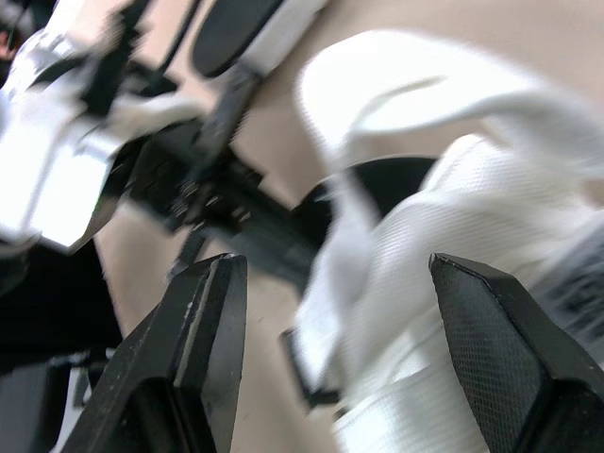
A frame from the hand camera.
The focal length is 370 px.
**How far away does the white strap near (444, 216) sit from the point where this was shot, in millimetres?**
110 millimetres

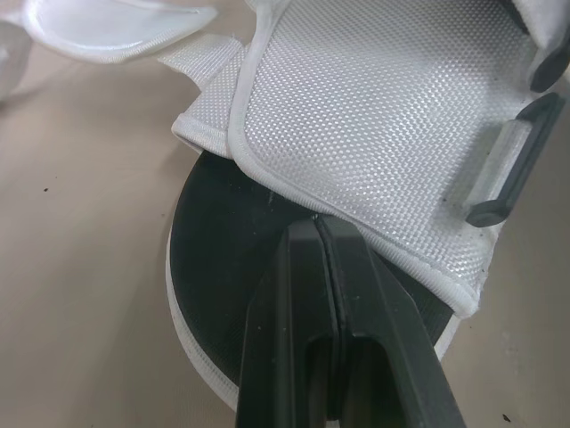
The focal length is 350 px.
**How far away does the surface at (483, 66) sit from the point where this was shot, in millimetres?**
100 millimetres

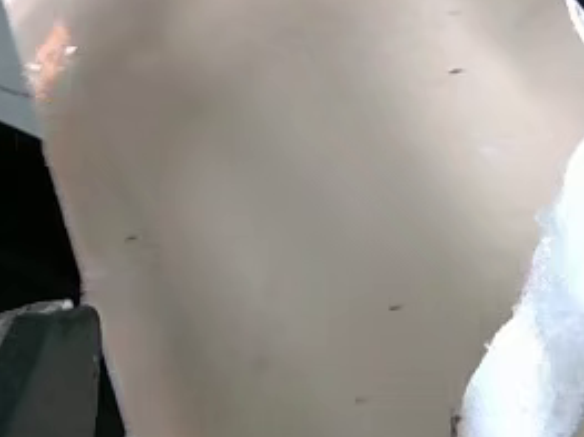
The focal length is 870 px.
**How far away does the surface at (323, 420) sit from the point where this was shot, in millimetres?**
170 millimetres

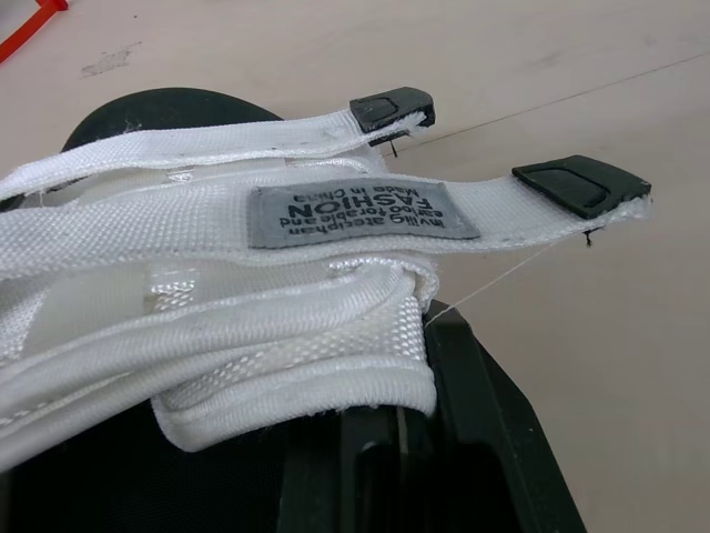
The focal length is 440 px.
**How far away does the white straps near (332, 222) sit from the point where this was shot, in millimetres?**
73 millimetres

